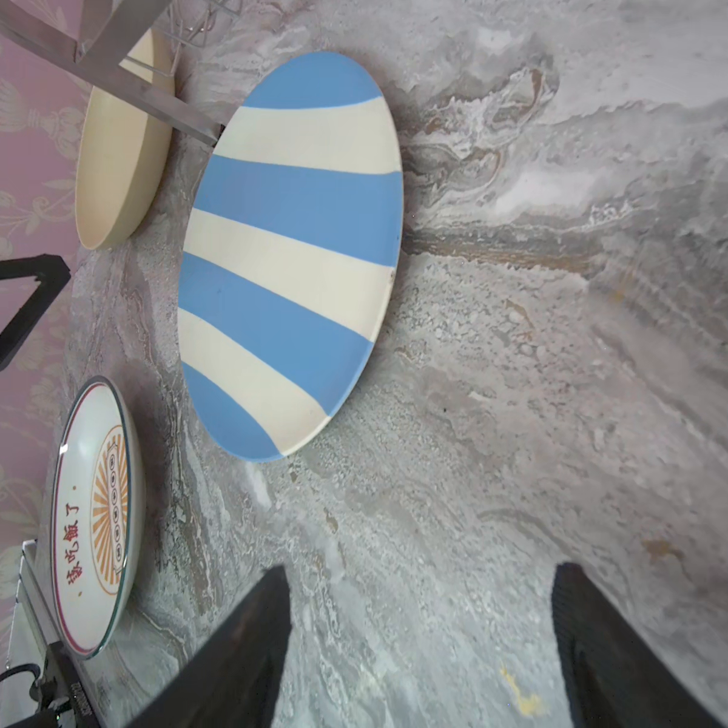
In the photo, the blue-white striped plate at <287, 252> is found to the left of the gripper.
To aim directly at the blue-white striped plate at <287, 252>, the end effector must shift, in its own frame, up.
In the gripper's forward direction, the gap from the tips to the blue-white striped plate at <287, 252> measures 16.0 cm.
